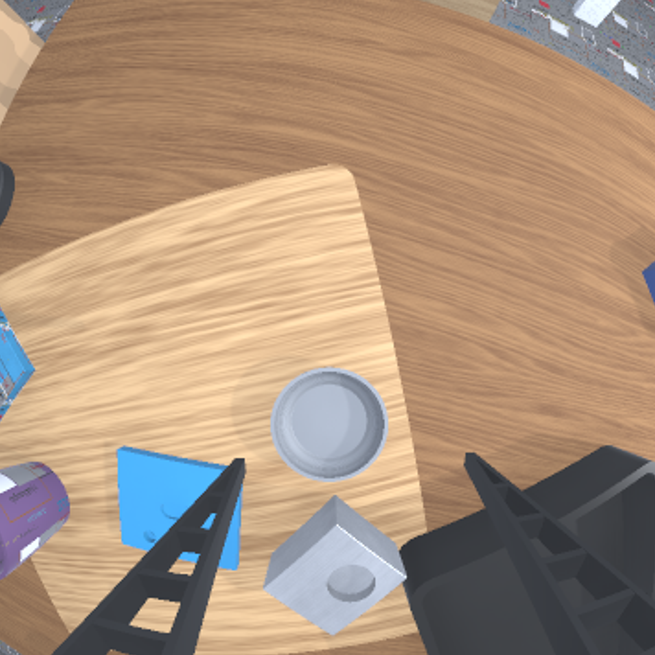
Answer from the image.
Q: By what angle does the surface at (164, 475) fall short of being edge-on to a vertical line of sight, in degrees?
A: around 90°
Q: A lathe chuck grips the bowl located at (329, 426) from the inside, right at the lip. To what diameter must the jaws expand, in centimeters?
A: around 7.6 centimetres
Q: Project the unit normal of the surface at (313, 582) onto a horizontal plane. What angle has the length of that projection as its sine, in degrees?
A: around 0°
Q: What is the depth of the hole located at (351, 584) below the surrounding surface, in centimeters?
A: around 1.0 centimetres
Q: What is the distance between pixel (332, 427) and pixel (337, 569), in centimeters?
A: around 10.5 centimetres
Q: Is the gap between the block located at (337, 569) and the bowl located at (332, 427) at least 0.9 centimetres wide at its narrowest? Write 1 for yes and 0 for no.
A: 1
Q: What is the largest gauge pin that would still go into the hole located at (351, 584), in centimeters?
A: around 3.4 centimetres
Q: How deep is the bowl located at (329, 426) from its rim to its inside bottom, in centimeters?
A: around 1.6 centimetres
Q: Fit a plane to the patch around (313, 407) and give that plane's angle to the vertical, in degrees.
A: around 90°
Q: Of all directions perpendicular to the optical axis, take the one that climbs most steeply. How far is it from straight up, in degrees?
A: around 88°
